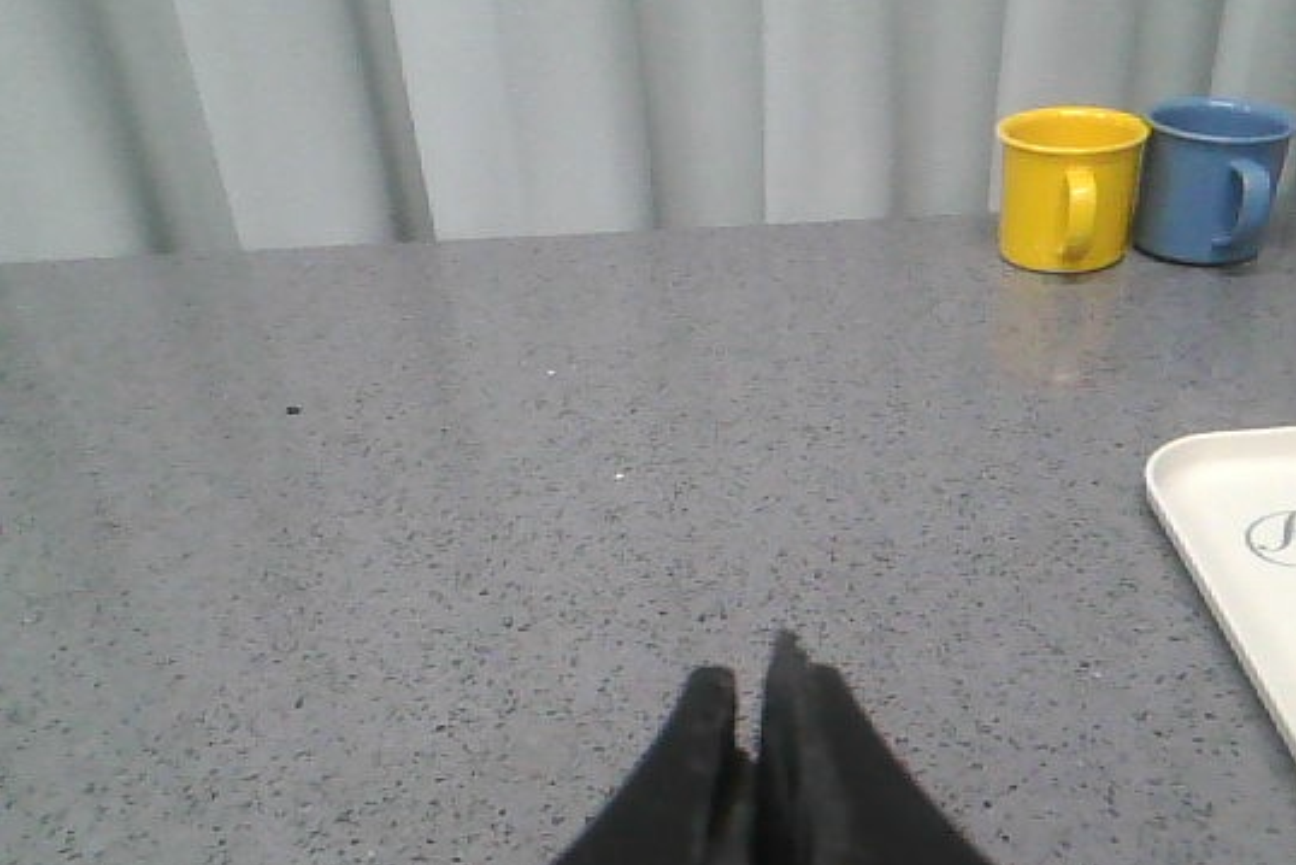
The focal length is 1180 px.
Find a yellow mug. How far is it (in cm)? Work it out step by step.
Location: (1070, 155)
Edges: (1003, 189), (1135, 189)
Size in the image = 1135 - 1003 = 132 px
Real size: about 6.6 cm
Depth = focal length * real size / size in the image = 1180 * 6.6 / 132 = 59.0 cm
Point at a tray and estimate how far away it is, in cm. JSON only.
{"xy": [1268, 512], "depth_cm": 42.3}
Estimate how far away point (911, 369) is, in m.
0.537
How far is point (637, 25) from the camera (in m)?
0.664
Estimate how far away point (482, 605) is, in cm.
40.1
